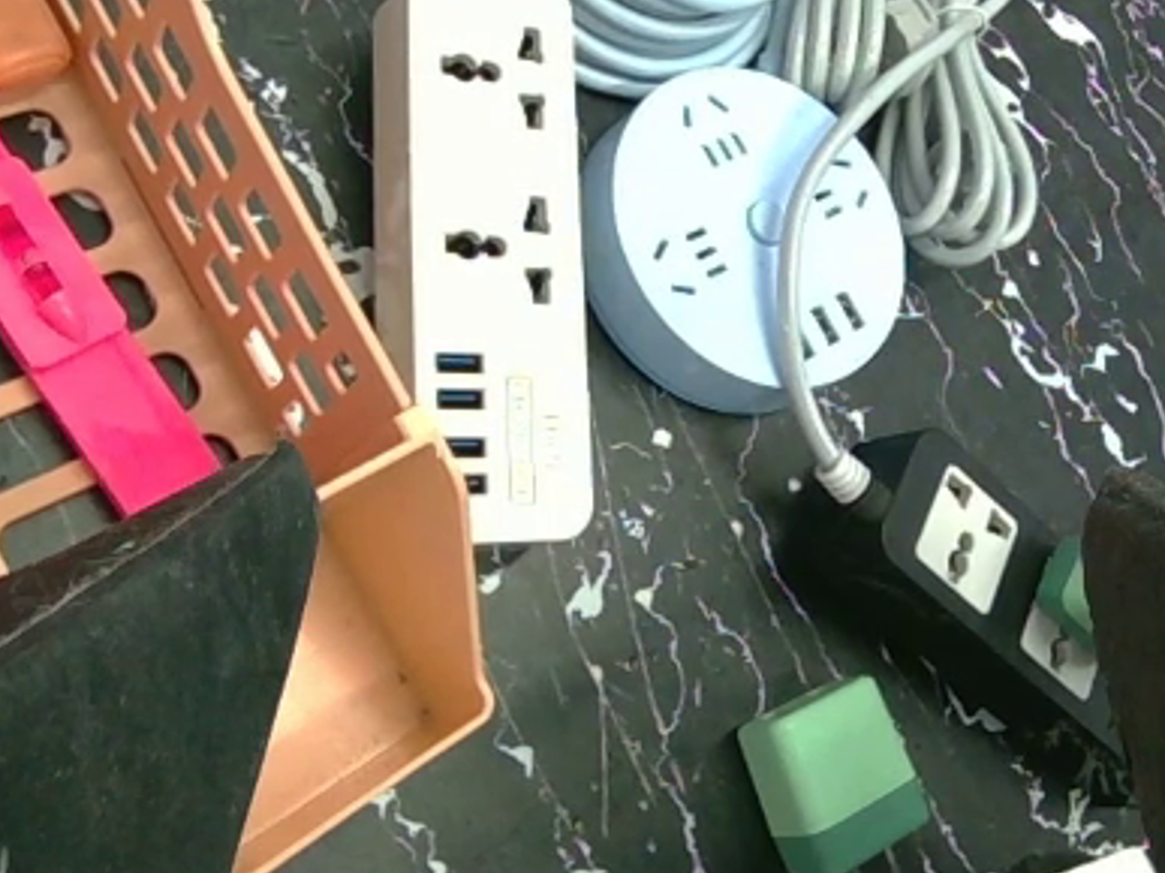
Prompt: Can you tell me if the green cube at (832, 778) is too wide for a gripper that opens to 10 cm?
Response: No

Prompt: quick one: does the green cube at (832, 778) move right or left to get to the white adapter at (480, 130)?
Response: Left

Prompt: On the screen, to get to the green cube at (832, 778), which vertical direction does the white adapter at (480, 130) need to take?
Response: Down

